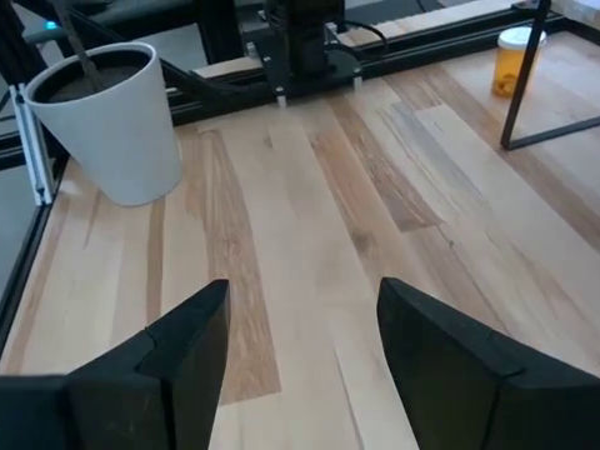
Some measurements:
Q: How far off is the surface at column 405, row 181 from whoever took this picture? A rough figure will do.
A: The surface at column 405, row 181 sits about 42 cm away.
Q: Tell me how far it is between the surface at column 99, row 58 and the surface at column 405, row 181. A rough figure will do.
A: 37 cm
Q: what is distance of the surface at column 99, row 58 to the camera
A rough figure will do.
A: Maybe 44 cm.
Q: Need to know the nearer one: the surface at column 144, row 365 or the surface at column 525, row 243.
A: The surface at column 144, row 365 sits closer.
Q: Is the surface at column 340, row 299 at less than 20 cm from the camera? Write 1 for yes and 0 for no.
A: 0
